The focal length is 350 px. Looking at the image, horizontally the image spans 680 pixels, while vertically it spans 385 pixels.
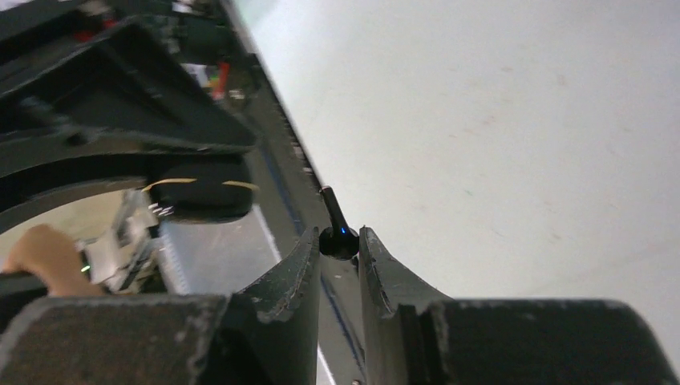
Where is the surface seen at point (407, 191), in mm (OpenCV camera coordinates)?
(61, -3, 323)

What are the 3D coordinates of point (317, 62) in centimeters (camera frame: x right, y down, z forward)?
(-2.7, -14.3, 37.3)

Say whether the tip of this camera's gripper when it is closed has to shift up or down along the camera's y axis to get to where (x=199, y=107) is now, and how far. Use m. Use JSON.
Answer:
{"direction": "up", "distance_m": 0.061}

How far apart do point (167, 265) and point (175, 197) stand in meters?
0.69

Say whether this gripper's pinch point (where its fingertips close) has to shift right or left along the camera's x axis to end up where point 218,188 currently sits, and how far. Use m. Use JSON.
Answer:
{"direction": "left", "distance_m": 0.059}

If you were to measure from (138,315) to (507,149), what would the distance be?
0.27m

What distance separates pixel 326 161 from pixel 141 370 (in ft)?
1.19

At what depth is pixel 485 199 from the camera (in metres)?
0.28

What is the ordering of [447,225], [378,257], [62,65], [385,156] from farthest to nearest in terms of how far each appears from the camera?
1. [385,156]
2. [447,225]
3. [62,65]
4. [378,257]

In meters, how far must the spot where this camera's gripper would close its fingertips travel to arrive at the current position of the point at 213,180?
0.07

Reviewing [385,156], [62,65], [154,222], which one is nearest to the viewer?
[62,65]

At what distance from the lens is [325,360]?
436 millimetres

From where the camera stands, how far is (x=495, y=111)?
26.0 centimetres

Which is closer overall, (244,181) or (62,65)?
(62,65)

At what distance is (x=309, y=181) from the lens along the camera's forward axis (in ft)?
1.34

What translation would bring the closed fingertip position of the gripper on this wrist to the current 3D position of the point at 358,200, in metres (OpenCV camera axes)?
(0.017, -0.010, 0.216)

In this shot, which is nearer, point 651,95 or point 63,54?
point 63,54

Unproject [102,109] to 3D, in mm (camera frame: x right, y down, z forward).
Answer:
(-104, -37, 148)

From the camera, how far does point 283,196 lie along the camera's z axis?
44.4 centimetres

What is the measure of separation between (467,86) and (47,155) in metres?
0.26

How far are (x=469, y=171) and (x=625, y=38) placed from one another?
12.6 cm

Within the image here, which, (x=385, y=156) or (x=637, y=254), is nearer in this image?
(x=637, y=254)

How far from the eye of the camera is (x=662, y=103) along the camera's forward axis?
0.20 meters

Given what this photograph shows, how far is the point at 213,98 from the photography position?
179 millimetres

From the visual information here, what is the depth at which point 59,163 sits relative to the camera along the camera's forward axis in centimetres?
15.7

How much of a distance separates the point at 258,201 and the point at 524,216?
1.111ft

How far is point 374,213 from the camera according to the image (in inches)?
13.92
